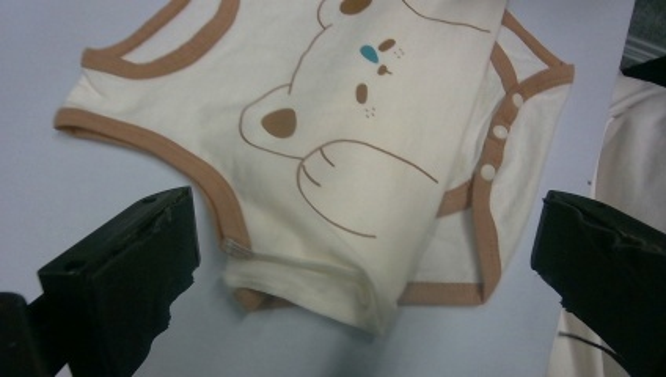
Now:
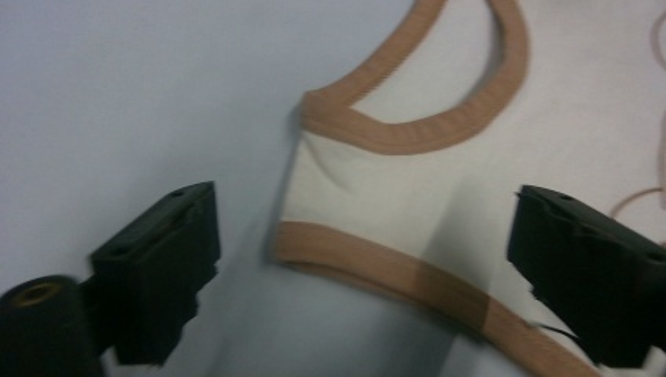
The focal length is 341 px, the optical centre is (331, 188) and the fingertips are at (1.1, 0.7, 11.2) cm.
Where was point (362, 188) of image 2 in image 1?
[114, 95]
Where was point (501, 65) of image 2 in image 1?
[216, 24]
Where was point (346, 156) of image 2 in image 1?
[108, 80]
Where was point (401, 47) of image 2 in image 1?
[157, 23]
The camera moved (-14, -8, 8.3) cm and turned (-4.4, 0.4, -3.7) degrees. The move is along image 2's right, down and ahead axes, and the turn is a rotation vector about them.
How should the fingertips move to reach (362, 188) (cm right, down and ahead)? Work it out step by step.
Match in image 1: (114, 95)
Lens distortion: small
Without the rotation = (114, 95) rotated by (4.4, -0.4, 3.7) degrees = (112, 51)
Disparity in x = 112 - 362 = -250 px
Pixels from centre = 112 - 331 = -219 px
Depth = (focal length × move right - pixels from centre × move ahead) / disparity = (341 × (-14) - (-219) × 8.3) / (-250) = (-4774 - (-1817.7)) / (-250) = -2956.3 / (-250) = 11.8 cm
Right of the camera = (x - centre x) × depth / focal length = (362 - 331) × 11.8 / 341 = 1.1 cm
Down from the camera = (y - centre y) × depth / focal length = (188 - 188) × 11.8 / 341 = 0.0 cm
Offset = (right, down, depth) - fingertips = (1.1, 0.0, 11.8) - (1.1, 0.7, 11.2) = (0.0, -0.7, 0.6) cm
Is that point where the fingertips would close? maybe
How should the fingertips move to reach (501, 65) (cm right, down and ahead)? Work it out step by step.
Match in image 1: (216, 24)
Lens distortion: small
Without the rotation = (216, 24) rotated by (4.4, -0.4, 3.7) degrees = (221, -18)
Disparity in x = 221 - 501 = -280 px
Pixels from centre = 221 - 331 = -110 px
Depth = (focal length × move right - pixels from centre × move ahead) / disparity = (341 × (-14) - (-110) × 8.3) / (-280) = (-4774 - (-913)) / (-280) = -3861 / (-280) = 13.8 cm
Right of the camera = (x - centre x) × depth / focal length = (501 - 331) × 13.8 / 341 = 6.9 cm
Down from the camera = (y - centre y) × depth / focal length = (65 - 188) × 13.8 / 341 = -5.0 cm
Offset = (right, down, depth) - fingertips = (6.9, -5.0, 13.8) - (1.1, 0.7, 11.2) = (5.8, -5.7, 2.6) cm
Is that point where the fingertips would close? no
